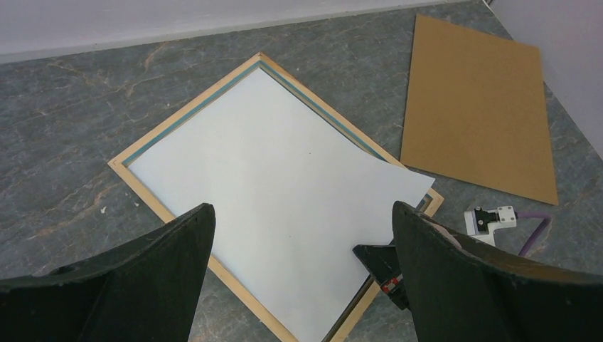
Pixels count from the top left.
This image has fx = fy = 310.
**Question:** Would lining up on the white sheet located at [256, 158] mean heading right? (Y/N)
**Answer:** N

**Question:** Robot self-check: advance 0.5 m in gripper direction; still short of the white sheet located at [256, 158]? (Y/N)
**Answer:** N

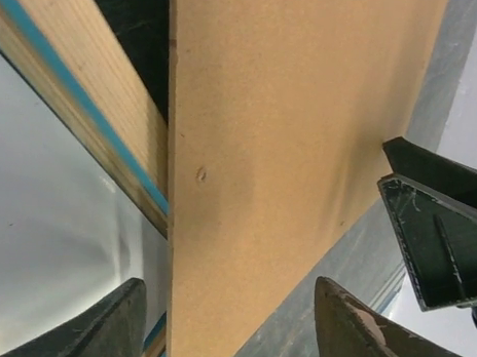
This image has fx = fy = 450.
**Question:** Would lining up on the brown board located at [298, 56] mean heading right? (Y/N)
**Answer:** Y

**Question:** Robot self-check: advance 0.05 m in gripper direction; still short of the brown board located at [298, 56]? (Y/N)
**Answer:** Y

